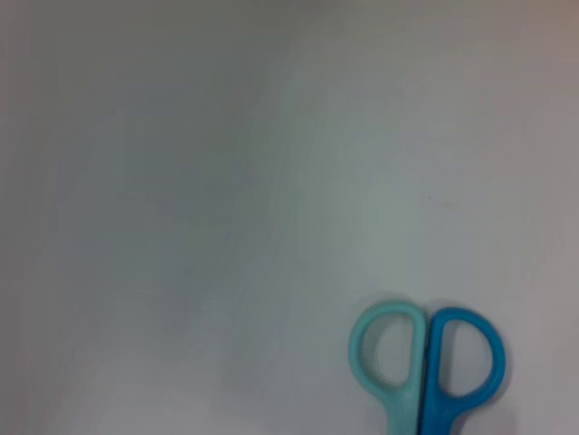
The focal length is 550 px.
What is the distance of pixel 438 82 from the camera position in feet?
0.664

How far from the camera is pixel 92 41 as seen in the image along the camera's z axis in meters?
0.227

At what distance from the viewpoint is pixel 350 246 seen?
0.202m

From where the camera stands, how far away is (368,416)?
19.6cm

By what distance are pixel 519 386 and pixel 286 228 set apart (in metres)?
0.098

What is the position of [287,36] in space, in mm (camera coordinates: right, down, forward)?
(-3, -71, 213)

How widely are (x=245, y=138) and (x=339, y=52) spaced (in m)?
0.049

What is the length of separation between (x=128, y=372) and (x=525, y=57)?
0.614 ft

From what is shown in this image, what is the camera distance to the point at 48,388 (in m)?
0.217

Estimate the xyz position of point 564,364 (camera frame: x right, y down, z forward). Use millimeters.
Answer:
(91, 49, 187)

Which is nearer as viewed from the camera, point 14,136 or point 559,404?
point 559,404

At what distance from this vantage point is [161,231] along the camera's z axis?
21.5 centimetres

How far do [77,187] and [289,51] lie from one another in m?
0.100

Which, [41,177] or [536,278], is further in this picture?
[41,177]

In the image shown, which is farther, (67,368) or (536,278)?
(67,368)

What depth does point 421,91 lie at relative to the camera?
0.667 ft

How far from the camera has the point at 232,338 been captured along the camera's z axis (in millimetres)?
206

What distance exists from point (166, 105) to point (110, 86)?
0.083 feet

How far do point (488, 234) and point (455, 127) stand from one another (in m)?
0.040

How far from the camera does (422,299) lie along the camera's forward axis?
7.73 inches

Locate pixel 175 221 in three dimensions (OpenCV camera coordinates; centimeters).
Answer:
(-4.7, 0.1, 21.4)
